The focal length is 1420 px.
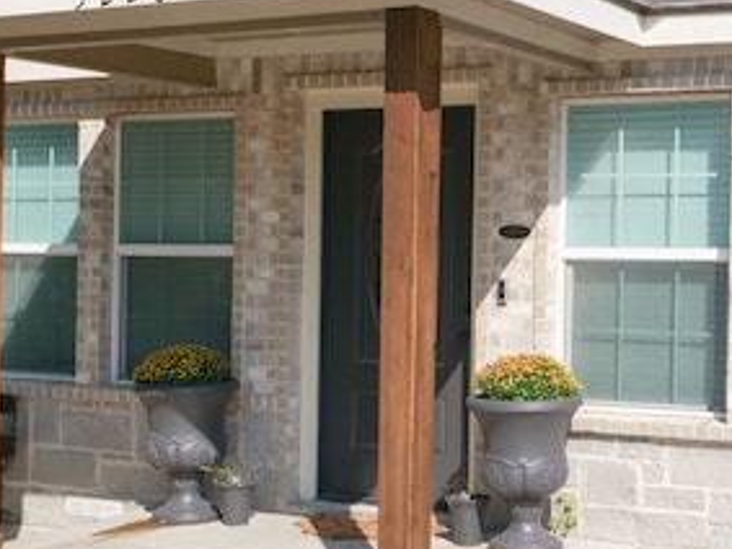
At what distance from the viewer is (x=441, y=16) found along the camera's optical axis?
5.97 m

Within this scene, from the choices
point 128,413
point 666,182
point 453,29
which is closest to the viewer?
point 453,29

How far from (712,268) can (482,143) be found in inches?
56.6

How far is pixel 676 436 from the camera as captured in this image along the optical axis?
718 centimetres

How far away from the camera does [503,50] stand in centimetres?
731

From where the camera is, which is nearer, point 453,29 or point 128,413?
point 453,29

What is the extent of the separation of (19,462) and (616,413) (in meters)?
4.04

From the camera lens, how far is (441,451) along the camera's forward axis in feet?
26.4

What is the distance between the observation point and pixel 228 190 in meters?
8.78

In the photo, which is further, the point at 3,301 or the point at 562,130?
the point at 3,301

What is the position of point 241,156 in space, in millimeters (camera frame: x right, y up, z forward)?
(-728, 697, 8497)

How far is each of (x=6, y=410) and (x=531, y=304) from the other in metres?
3.64

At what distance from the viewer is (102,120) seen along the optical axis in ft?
30.2

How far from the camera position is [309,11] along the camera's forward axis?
6154 mm

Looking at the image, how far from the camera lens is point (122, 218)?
919 cm

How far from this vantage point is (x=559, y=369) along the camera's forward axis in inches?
280

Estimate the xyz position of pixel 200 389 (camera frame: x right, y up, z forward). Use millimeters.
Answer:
(-918, -643, 8077)

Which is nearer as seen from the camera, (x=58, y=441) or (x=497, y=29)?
(x=497, y=29)

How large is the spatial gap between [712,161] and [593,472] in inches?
69.0

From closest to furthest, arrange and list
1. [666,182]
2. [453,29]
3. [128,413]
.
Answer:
[453,29] < [666,182] < [128,413]

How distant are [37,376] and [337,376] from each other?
2.26 m

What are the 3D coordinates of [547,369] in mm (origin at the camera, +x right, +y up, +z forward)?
(907, -473, 7065)

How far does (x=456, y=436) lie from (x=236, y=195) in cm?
195
